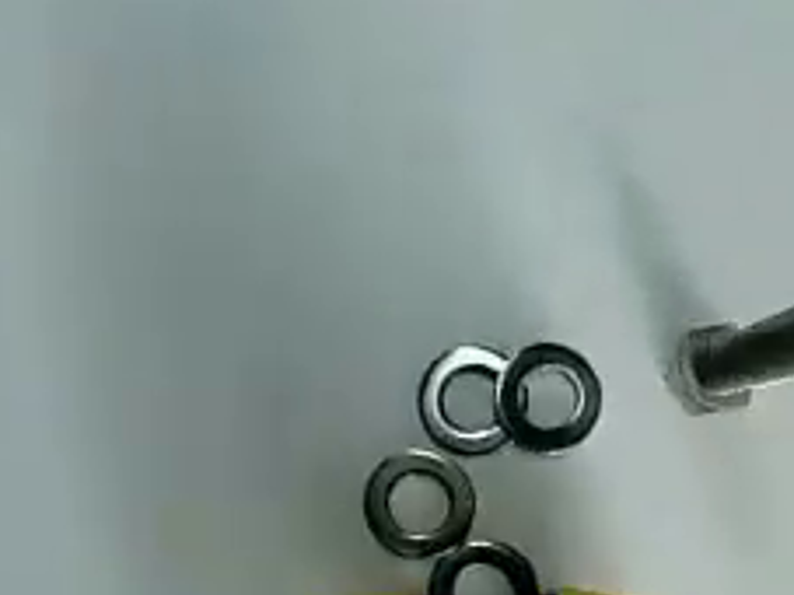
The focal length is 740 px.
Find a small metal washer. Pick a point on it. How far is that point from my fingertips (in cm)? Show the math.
Where the fingertips would meet: at (510, 576), depth ≈ 12.8 cm
Small metal washer: at (397, 467), depth ≈ 12.8 cm
Forward = object depth - fingertip depth = 12.8 - 12.8 = 0.0 cm
Right of the fingertips ≈ -2.0 cm
Down from the fingertips ≈ -2.1 cm
Distance = √(forward² + right² + down²) = √(0.0² + (-2.0)² + (-2.1)²) = 2.9 cm
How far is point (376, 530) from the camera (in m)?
0.12
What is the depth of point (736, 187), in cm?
14.0
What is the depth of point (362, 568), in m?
0.12
